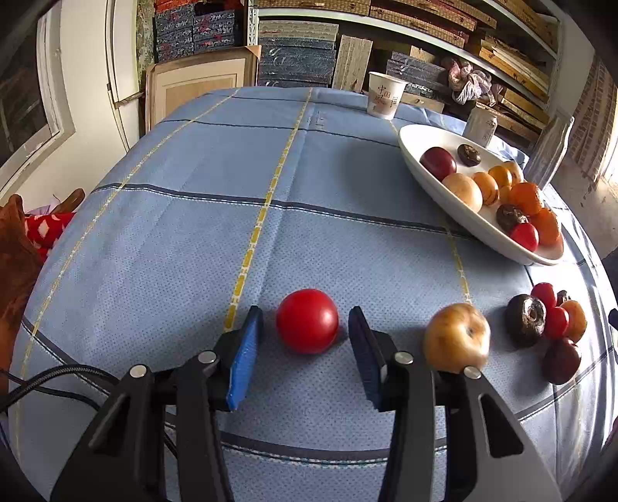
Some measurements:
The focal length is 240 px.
Input: Estimate the distance from the camera to the spot at pixel (311, 404). In cm, please. Use a full sentence.
Output: The camera sees the spot at pixel (311, 404) at a depth of 9.9 centimetres.
Input: How much is the distance from the spot at pixel (423, 315) to the spot at pixel (429, 133)? In cm, please. Use a full sentence.
Output: A straight line from the spot at pixel (423, 315) to the spot at pixel (429, 133) would be 27.2 centimetres long.
Input: What's the camera depth reading for the spot at pixel (423, 315)? In cm, please. Use a full sentence.
Output: The camera depth at the spot at pixel (423, 315) is 13.3 centimetres.
Input: I need to know: is the spot at pixel (169, 304) nearer the camera than the spot at pixel (224, 68) is? Reply YES or NO.
Output: YES
Input: Along the viewing direction, how far away is the spot at pixel (458, 297)? In cm, please. Use a full sentence.
Output: Relative to the camera, the spot at pixel (458, 297) sits at a depth of 14.3 centimetres.
Input: Which one is more in the foreground, the spot at pixel (104, 215) or the spot at pixel (429, 133)? Use a full sentence.
Output: Of the spot at pixel (104, 215) and the spot at pixel (429, 133), the shallower in depth is the spot at pixel (104, 215).
Input: What is the distance between the spot at pixel (169, 304) and the spot at pixel (458, 297), measured point to point? In cm, please. Use a full sentence.
Output: The distance from the spot at pixel (169, 304) to the spot at pixel (458, 297) is 19.1 centimetres.
